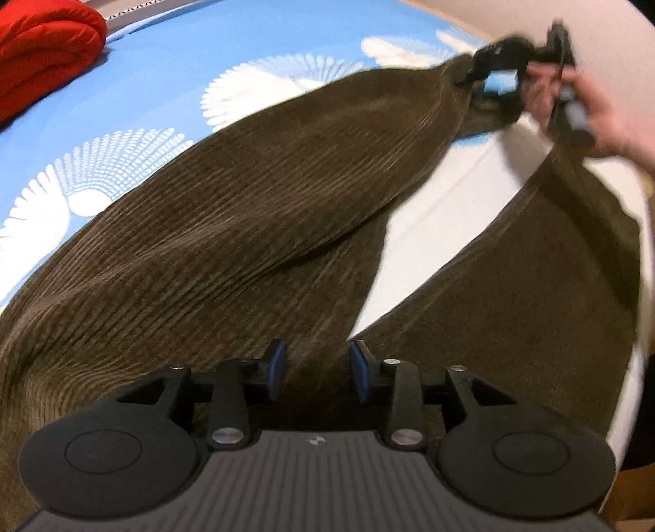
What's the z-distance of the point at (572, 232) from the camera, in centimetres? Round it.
Its depth is about 26 cm.
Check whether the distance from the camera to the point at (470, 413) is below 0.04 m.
Nope.
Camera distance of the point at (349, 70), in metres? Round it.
It's 0.36 m away.
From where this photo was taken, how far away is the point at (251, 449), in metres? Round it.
0.06 m or so.
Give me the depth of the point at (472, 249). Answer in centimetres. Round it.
Around 23 cm.
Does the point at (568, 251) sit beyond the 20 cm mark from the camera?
Yep.
